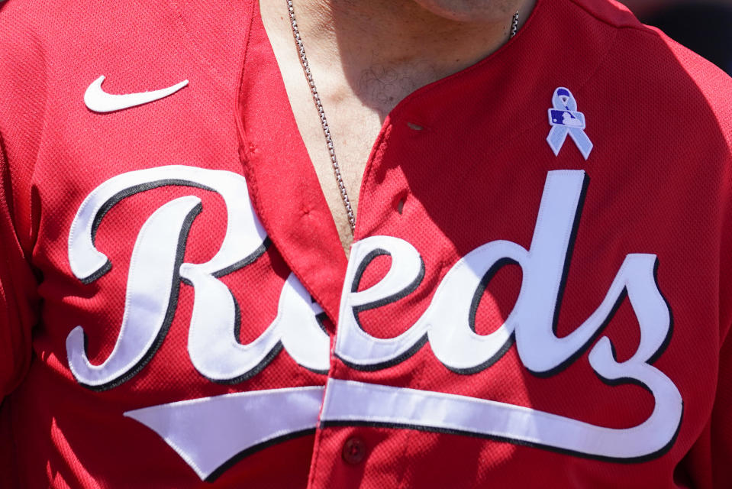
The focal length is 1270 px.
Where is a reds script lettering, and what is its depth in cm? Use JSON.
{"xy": [355, 340], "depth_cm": 66.9}
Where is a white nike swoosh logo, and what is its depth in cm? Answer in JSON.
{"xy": [124, 99], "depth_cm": 70.6}
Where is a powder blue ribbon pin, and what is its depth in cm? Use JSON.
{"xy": [567, 123], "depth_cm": 73.4}
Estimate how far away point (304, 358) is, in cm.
67.3
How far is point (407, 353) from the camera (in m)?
0.676
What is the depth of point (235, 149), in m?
0.699
